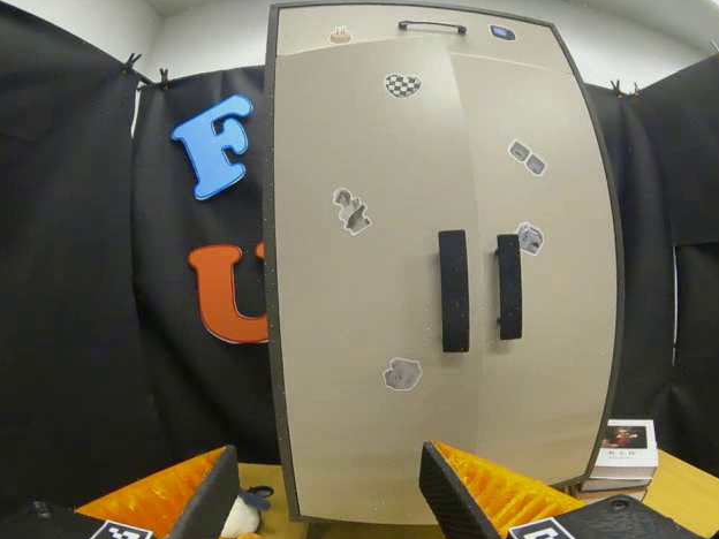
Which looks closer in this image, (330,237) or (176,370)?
(330,237)

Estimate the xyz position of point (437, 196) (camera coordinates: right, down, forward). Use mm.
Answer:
(95, -100, 431)

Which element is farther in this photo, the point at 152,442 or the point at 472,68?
the point at 152,442

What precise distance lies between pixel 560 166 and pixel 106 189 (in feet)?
3.554

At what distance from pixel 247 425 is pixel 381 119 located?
1073 millimetres

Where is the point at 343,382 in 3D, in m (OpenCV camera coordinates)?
(-0.018, 0.159, 0.436)

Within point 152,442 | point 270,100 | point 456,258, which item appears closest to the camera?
point 456,258

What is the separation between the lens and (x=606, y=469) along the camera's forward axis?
504 millimetres

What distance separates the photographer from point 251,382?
3.447ft

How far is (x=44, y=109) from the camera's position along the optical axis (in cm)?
57.3

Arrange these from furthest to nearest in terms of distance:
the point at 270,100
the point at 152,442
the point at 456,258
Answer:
the point at 152,442
the point at 270,100
the point at 456,258

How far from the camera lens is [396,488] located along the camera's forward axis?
420 millimetres

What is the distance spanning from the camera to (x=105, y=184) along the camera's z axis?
0.849 meters

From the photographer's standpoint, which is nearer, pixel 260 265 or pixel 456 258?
pixel 456 258

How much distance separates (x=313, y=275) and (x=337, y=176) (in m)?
0.143

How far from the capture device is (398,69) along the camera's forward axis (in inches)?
17.36

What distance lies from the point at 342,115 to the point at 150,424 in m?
1.103

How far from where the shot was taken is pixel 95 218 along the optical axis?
2.644 ft

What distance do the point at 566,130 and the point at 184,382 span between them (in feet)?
3.998

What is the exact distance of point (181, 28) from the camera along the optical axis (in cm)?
136.7

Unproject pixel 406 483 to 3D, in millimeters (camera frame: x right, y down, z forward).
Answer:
(70, 325, 418)

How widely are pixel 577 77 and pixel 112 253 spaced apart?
3.915ft

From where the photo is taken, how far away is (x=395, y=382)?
42.8 cm
